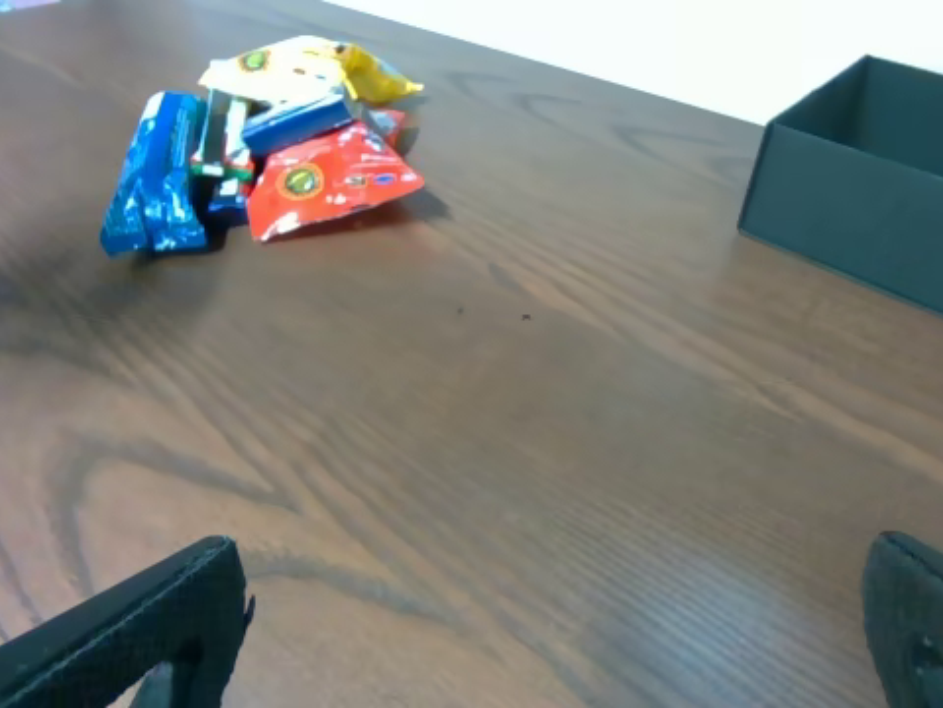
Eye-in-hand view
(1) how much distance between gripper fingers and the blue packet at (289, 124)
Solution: The gap is 0.429 m.
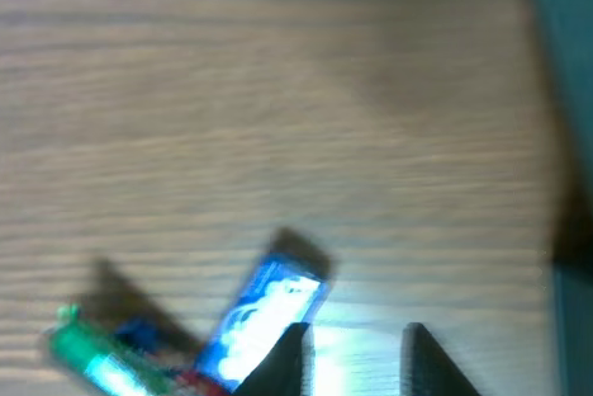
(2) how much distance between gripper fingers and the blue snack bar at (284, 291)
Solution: The gap is 0.135 m.
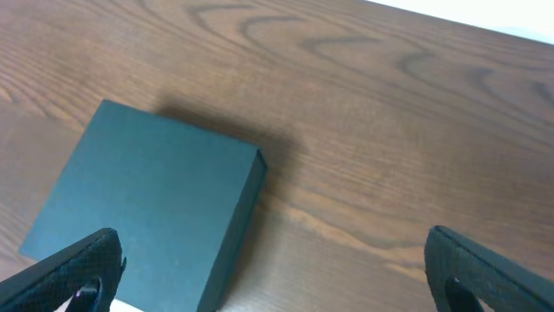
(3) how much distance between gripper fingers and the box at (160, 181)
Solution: The gap is 0.255 m.
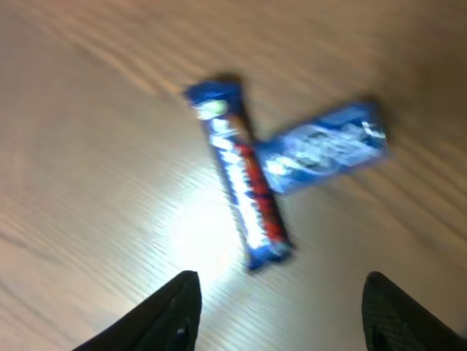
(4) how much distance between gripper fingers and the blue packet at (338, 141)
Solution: The gap is 0.127 m.
